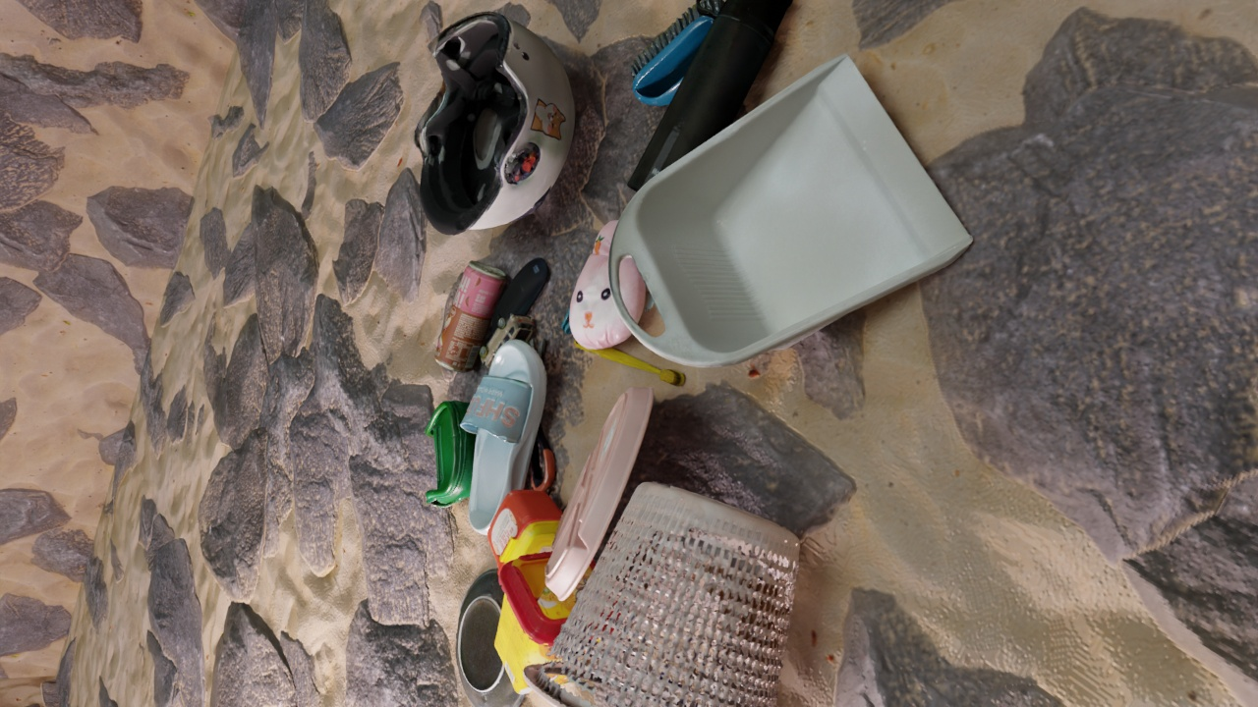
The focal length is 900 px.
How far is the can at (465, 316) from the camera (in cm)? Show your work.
Endpoints: (487, 265), (448, 369)
Physical size ≈ 15.3 cm
Size in the image = √((487 - 448)² + (369 - 265)²) = 111 px
Depth = focal length × physical size / size in the image = 900 × 15.3 / 111 = 124.1 cm
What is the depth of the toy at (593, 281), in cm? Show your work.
Endpoints: (617, 221), (568, 329)
Physical size ≈ 13.6 cm
Size in the image = √((617 - 568)² + (329 - 221)²) = 119 px
Depth = focal length × physical size / size in the image = 900 × 13.6 / 119 = 102.9 cm
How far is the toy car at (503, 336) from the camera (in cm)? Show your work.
Endpoints: (478, 354), (534, 321)
Physical size ≈ 8.4 cm
Size in the image = √((534 - 478)² + (354 - 321)²) = 65 px
Depth = focal length × physical size / size in the image = 900 × 8.4 / 65 = 116.3 cm
